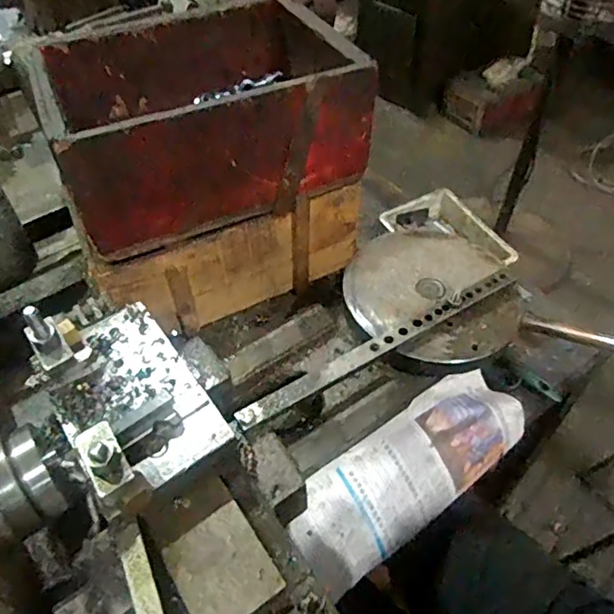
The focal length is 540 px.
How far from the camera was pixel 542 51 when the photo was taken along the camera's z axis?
2.388 meters

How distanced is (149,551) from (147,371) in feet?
0.471

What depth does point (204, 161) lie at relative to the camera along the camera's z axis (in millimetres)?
564

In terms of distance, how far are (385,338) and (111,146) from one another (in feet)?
1.075

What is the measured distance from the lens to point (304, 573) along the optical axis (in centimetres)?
42.0

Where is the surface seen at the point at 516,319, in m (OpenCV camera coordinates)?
(0.220, 0.012, 0.584)

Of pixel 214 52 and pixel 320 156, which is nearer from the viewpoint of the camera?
pixel 320 156

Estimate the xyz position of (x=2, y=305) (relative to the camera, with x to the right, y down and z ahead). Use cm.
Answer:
(-46.3, -0.2, 79.4)

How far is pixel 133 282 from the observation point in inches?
24.80

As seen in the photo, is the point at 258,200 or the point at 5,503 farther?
the point at 258,200

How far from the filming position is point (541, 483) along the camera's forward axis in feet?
4.405

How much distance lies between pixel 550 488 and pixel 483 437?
0.851 metres

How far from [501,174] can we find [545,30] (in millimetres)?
627

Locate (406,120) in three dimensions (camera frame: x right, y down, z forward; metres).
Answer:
(0.427, -0.806, 2.318)

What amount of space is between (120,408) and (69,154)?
9.51 inches

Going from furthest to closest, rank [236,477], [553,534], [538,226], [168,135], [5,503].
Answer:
[538,226] → [553,534] → [168,135] → [236,477] → [5,503]

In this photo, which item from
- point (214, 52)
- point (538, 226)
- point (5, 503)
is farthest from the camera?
point (538, 226)

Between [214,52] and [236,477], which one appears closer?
[236,477]

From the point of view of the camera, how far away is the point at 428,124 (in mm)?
2395

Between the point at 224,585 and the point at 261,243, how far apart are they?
40.4 cm

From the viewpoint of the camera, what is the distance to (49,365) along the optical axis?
0.436m

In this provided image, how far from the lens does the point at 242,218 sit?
64.8cm

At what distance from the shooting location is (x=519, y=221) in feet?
6.216
